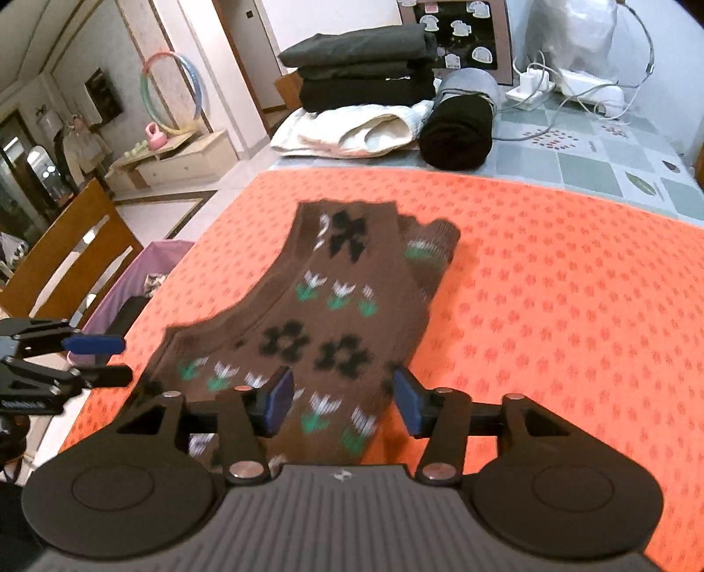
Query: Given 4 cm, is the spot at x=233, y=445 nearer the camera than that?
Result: Nope.
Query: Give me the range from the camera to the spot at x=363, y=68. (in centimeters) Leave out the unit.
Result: 44.9
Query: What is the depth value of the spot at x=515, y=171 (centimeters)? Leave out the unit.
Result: 38.7
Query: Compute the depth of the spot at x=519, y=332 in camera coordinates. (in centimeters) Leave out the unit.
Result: 24.8
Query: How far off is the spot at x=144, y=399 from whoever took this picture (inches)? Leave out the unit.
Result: 10.0
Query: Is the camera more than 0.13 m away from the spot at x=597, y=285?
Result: Yep.
